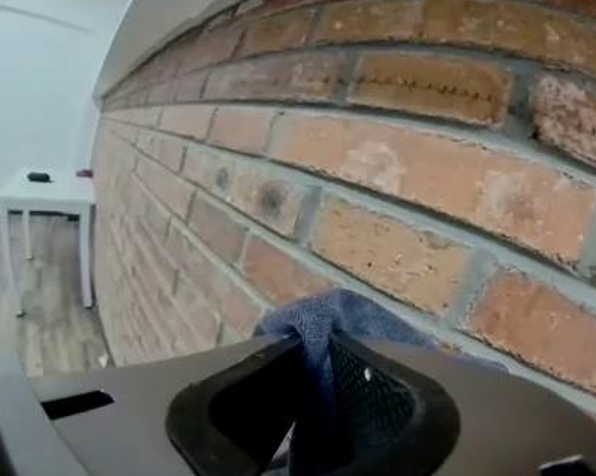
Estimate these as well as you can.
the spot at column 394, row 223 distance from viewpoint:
5.2 inches.
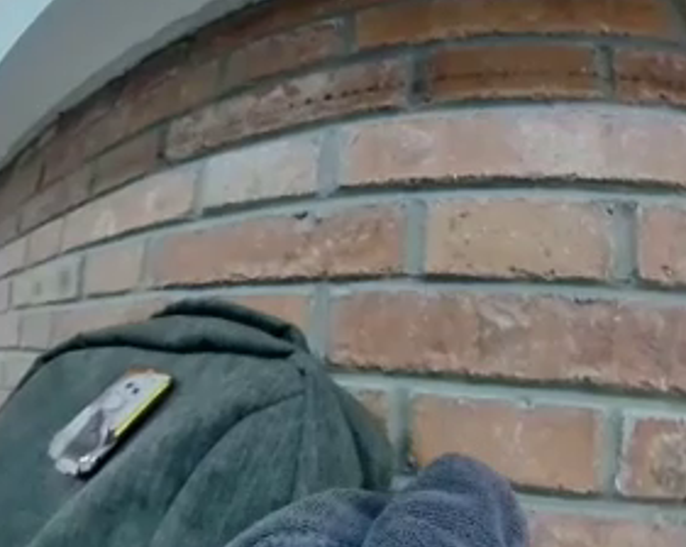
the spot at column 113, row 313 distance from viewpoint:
13.1 inches.
